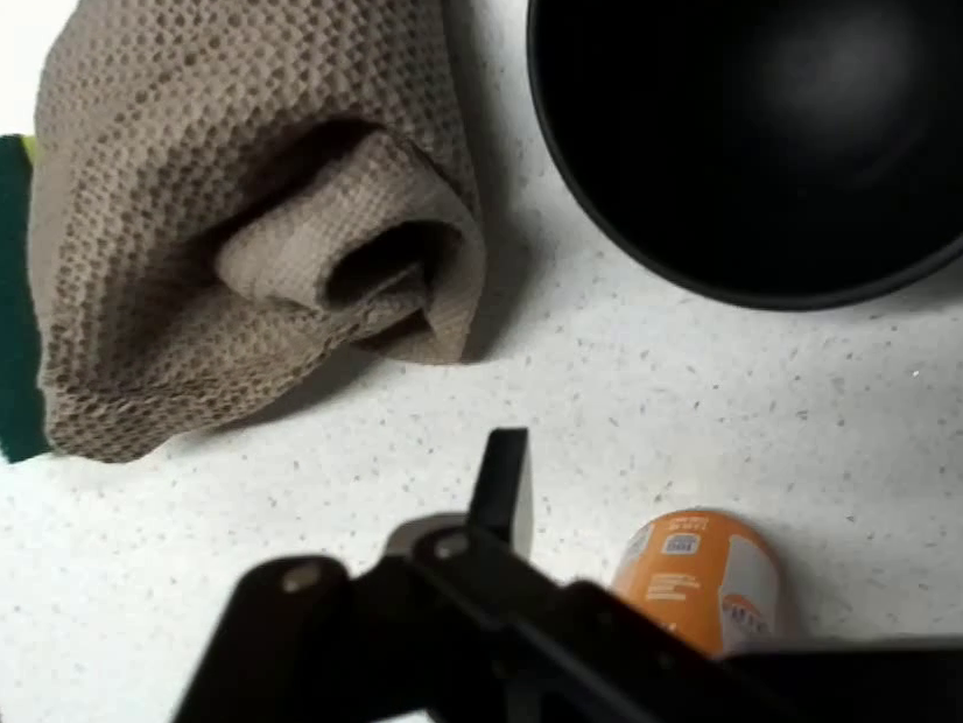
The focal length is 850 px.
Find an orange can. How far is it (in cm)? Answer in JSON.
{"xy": [698, 578], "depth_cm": 24.5}
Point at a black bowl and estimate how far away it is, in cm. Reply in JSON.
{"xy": [807, 104], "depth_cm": 23.9}
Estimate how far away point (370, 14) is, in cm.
22.5
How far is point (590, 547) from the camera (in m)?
0.302
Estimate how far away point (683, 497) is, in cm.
28.8
